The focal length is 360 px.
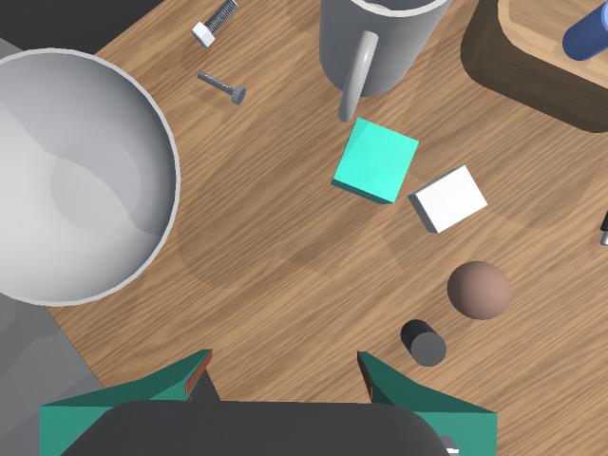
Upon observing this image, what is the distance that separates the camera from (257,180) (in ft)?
0.939

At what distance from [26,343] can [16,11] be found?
84.0 cm

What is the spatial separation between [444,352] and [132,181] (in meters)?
0.271

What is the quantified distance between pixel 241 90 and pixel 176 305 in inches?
7.03

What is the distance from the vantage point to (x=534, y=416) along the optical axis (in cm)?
28.7

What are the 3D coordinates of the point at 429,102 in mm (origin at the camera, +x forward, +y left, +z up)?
(280, -99, 99)

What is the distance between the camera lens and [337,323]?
11.36 inches

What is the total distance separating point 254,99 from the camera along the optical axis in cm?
28.4

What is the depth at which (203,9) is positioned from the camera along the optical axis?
0.928ft

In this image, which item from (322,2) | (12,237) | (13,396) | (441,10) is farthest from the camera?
(13,396)

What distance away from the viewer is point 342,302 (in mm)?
288

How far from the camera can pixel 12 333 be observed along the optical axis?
3.195 feet

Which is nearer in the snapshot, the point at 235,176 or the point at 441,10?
the point at 441,10

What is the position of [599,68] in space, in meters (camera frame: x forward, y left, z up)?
(0.273, -0.227, 0.122)

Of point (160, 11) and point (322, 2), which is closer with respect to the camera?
point (322, 2)

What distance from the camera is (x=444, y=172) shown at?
282mm

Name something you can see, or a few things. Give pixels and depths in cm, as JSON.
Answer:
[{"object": "ball", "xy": [479, 290], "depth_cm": 24.4}, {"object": "block", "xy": [446, 199], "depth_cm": 25.9}, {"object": "bolt", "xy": [235, 94], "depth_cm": 27.1}, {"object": "cube", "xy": [374, 162], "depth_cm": 24.0}, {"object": "bowl", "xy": [80, 178], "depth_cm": 28.6}, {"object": "mug", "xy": [372, 29], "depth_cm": 18.3}]

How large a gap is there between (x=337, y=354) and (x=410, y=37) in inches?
9.04
